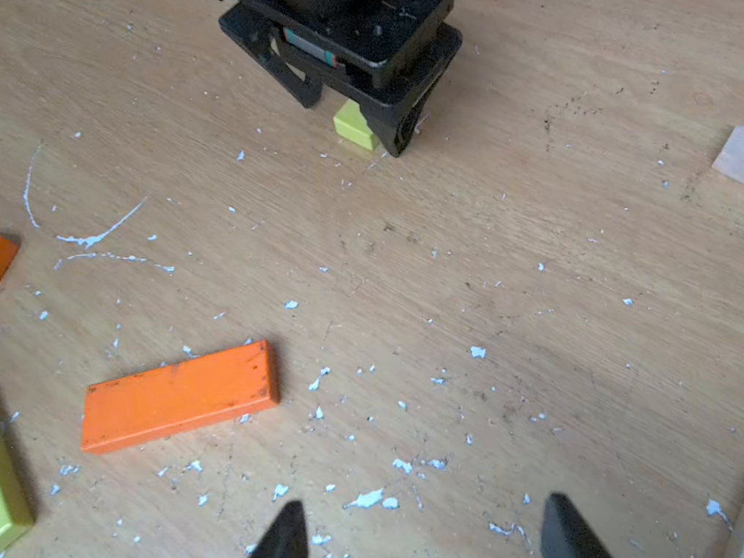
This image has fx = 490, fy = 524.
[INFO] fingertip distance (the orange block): 18 cm
